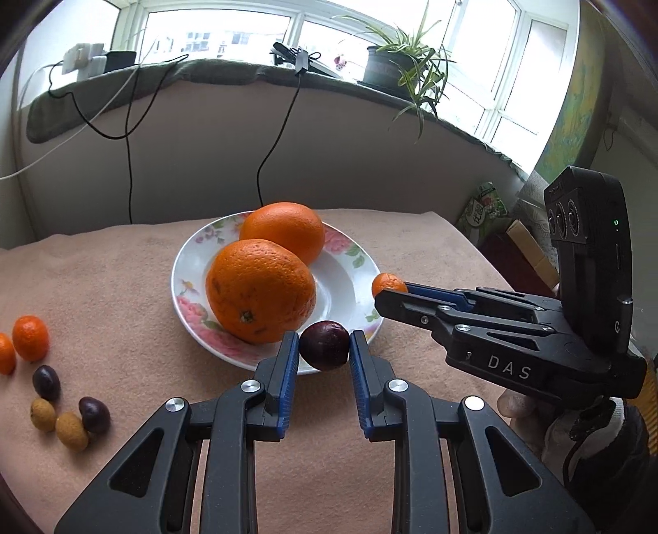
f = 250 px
Depth comparison of the spot at (162, 93) and the spot at (235, 314): the farther is the spot at (162, 93).
Measured in 3D, the distance from the spot at (439, 273) to the spot at (162, 93) is 47 cm.
Looking at the spot at (494, 104) and the spot at (200, 379), the one further back is the spot at (494, 104).
Ranking the spot at (117, 351) and the spot at (439, 273) by depth, the farther comes out as the spot at (439, 273).
Between the spot at (469, 332) and the spot at (117, 351), the distance is 22 cm.
The spot at (469, 332) lies at roughly 9 cm from the camera.
The distance separating the spot at (494, 104) and the spot at (235, 314) is roughly 224 cm.
